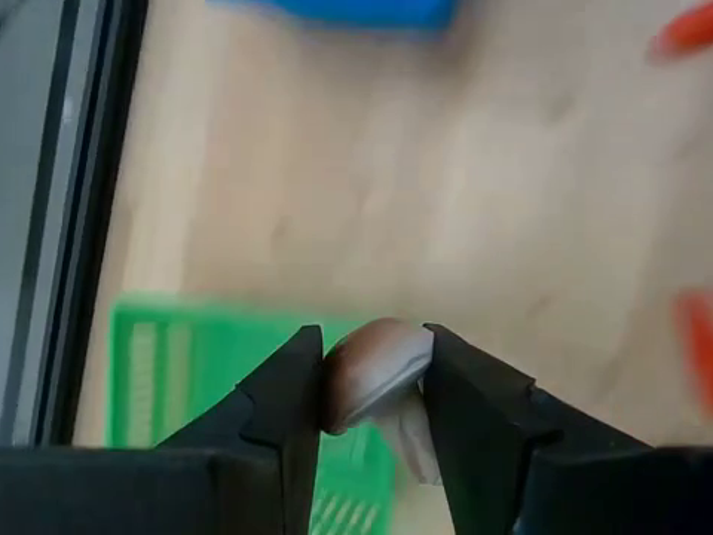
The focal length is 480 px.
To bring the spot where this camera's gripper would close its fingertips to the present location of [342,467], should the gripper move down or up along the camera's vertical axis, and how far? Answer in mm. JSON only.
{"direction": "down", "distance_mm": 83}

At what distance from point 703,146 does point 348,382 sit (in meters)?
0.20

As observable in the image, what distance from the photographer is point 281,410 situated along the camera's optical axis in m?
0.07

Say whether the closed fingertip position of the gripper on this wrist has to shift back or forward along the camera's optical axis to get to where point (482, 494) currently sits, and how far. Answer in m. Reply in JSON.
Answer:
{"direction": "back", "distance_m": 0.035}

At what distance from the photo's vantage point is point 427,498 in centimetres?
24.3

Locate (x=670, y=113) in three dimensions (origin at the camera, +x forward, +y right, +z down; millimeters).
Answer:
(207, 130, -64)

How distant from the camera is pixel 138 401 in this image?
24.8 centimetres

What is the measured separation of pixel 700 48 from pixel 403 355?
0.20 m

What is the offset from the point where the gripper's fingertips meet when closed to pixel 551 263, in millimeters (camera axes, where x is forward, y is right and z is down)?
(113, 84, -22)

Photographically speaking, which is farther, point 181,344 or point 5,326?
point 5,326

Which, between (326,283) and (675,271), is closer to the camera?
(675,271)

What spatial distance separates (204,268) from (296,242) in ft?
0.20

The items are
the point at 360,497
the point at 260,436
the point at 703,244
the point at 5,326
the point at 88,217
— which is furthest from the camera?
the point at 5,326

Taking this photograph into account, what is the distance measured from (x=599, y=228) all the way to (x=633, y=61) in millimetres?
71

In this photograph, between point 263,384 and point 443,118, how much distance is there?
19.3 centimetres

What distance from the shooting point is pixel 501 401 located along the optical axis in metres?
0.07

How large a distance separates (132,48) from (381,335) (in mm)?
283

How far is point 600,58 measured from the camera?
8.46 inches

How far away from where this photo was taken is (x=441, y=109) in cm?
23.6

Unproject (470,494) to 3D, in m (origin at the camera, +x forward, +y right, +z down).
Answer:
(0.079, 0.018, 0.037)

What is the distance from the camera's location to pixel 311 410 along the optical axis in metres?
0.08

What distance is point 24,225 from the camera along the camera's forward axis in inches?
55.09

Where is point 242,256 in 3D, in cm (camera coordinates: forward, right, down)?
(27.2, -6.5, -0.6)

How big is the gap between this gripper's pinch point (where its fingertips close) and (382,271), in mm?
139

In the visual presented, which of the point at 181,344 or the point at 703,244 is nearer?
the point at 703,244

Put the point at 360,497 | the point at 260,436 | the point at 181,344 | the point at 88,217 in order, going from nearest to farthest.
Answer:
the point at 260,436 → the point at 360,497 → the point at 181,344 → the point at 88,217

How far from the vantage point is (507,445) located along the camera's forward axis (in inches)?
2.61
